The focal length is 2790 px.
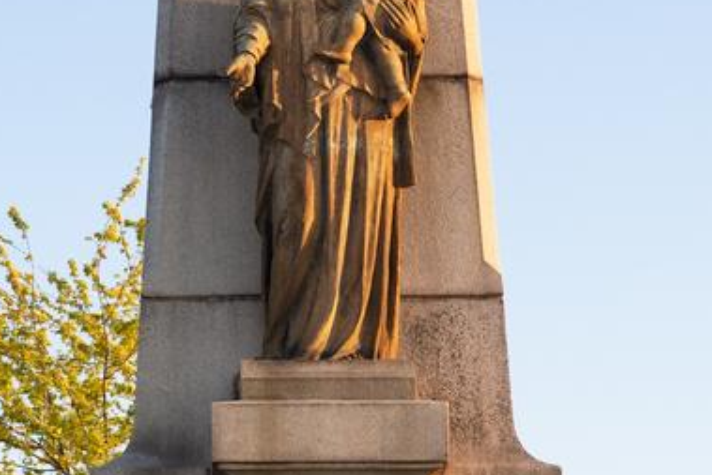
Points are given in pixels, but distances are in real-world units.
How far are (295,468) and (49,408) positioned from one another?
12879 millimetres

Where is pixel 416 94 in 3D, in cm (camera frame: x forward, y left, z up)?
(1526, -33, 78)

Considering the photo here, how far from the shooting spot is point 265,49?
14519mm

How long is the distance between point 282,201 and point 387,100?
0.77m

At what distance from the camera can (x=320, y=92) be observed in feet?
47.5

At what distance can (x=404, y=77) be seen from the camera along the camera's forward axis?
14589 millimetres

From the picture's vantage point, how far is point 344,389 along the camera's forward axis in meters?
14.0

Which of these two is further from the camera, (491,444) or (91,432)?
(91,432)

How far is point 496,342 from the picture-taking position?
1493 centimetres

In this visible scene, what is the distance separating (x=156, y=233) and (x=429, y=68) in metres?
1.75

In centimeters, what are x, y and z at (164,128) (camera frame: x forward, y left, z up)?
(1521, 105, 60)

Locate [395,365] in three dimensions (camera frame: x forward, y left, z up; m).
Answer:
(14.02, -0.20, -0.64)

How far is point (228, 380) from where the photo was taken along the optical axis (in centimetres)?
1479

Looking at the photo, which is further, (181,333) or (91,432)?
(91,432)

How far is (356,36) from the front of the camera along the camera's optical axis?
1447 cm

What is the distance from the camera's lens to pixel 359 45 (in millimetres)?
14575

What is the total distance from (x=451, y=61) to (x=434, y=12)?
306 mm

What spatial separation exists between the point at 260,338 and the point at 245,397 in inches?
39.4

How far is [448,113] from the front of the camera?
15.3 meters

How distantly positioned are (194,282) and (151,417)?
78 cm

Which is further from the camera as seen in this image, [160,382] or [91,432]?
[91,432]
